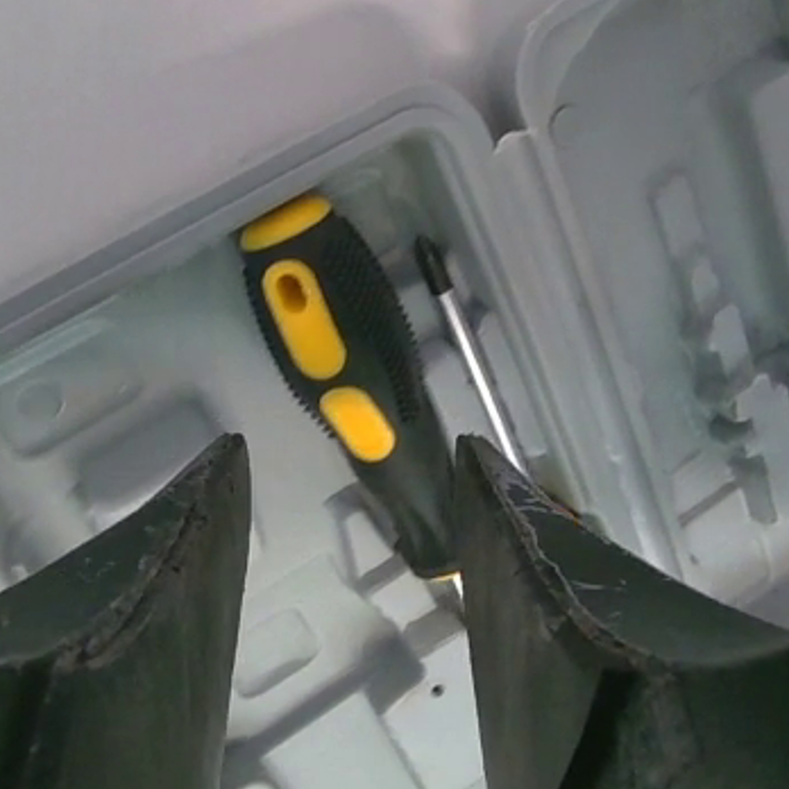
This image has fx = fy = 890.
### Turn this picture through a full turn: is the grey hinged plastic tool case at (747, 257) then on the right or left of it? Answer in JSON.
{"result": "right"}

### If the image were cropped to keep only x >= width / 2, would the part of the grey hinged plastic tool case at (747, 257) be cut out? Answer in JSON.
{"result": "no"}

